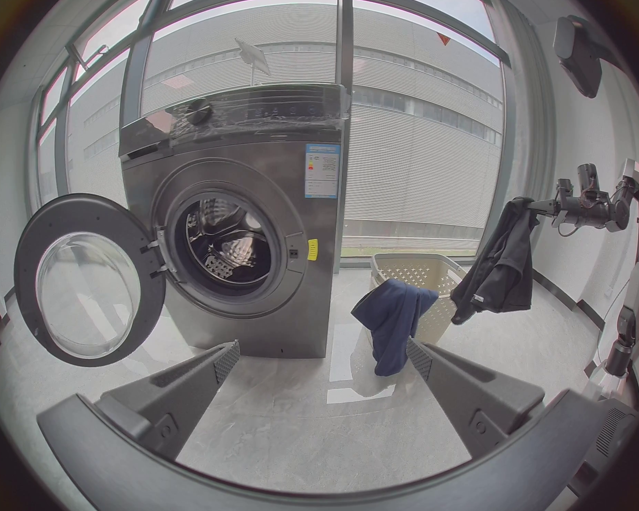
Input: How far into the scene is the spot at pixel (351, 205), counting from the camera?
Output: Looks like 116.3 cm.
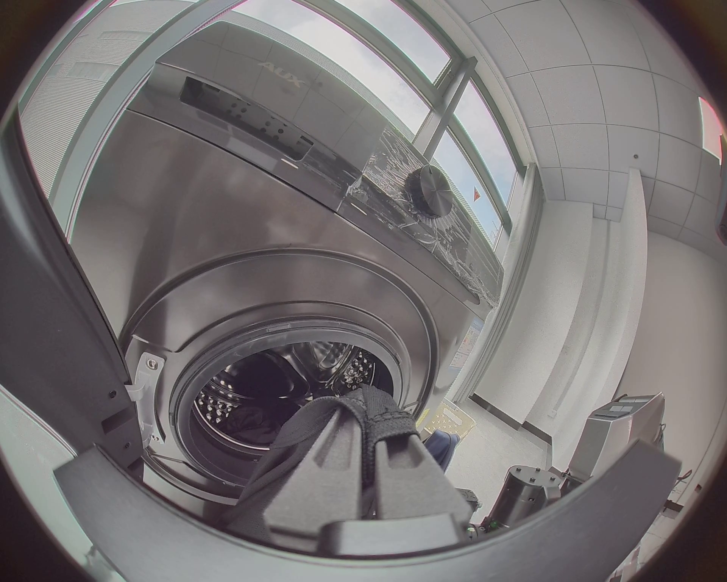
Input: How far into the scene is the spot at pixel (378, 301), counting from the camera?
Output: Looks like 22.0 cm.
